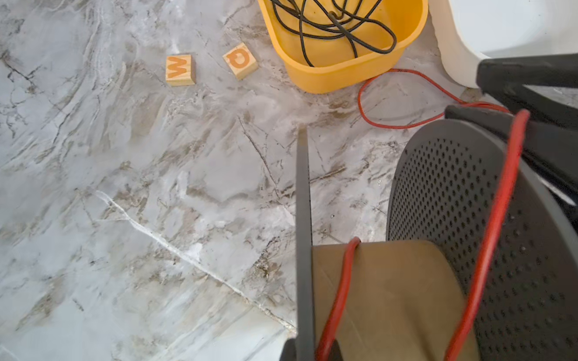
[request] Which is nearer to the camera, would you say: point [258, 265] or point [130, 46]?
[reply] Point [258, 265].
[request] Depth estimate for the bench at [128, 196], please.
[reply] 13.8 in.
[request] please estimate depth for the yellow tub at [337, 81]
[reply] 12.4 in.
